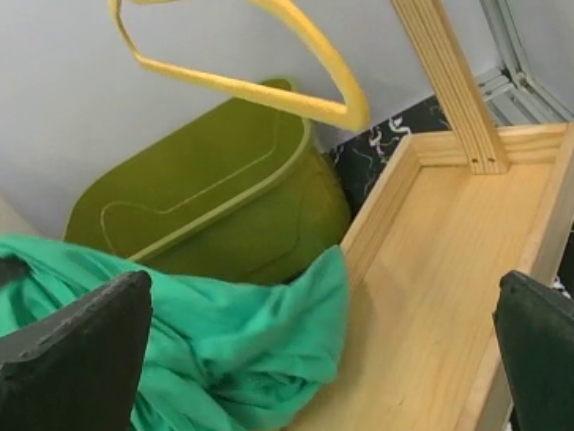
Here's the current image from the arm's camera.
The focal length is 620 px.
<question>distance camera pixel (535, 130)
Round it.</question>
<answer>27 in.</answer>
<question>Compute the norm of the vector from pixel (514, 122) to pixel (478, 359). Round it.</question>
<answer>16 in.</answer>
<question>Please report the distance between the lens and pixel (514, 122). Round it.</question>
<answer>33 in.</answer>
